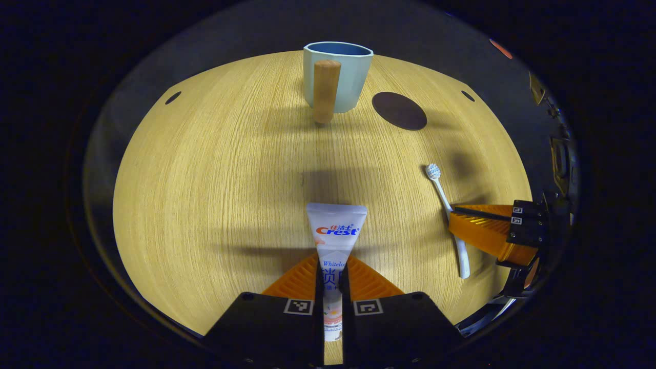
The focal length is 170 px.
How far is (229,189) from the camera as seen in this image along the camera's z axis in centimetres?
16.5

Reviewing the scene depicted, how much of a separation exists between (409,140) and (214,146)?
0.897ft

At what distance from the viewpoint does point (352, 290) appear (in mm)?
71

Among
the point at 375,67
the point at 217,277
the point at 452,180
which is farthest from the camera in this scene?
the point at 375,67

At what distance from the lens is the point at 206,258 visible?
0.452ft

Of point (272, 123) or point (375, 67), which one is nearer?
point (272, 123)

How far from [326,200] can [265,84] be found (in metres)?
0.263

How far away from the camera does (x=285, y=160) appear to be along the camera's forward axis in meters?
0.181

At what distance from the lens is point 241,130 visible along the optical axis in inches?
7.49

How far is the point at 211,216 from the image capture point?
0.505 feet

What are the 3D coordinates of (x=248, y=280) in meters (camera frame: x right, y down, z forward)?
(-0.087, 0.114, 0.137)

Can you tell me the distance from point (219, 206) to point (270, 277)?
106mm

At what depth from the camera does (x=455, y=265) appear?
0.506 feet

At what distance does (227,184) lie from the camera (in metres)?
0.167

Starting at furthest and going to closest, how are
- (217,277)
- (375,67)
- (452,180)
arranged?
(375,67)
(452,180)
(217,277)

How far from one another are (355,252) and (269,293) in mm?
110

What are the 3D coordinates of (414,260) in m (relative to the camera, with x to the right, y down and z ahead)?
(0.101, 0.094, 0.155)

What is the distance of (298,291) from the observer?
69mm

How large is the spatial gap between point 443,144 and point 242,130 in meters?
0.305

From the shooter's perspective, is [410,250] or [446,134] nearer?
[410,250]

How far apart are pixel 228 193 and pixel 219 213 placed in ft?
0.094

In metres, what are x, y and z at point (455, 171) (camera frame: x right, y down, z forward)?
(0.197, -0.031, 0.196)

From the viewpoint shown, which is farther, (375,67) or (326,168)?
(375,67)
